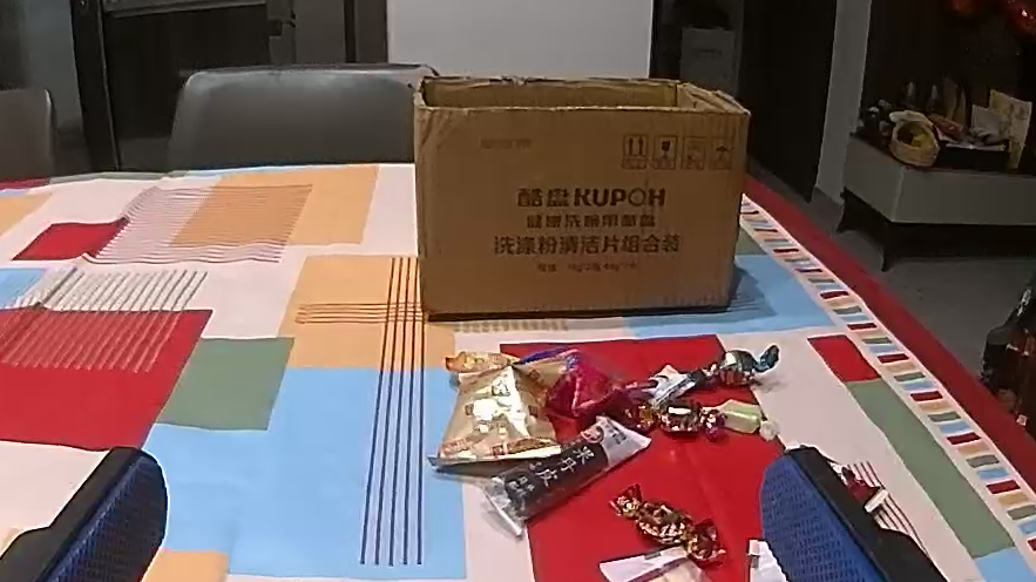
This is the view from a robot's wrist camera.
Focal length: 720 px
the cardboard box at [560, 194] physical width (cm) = 23.0
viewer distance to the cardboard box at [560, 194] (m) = 0.485
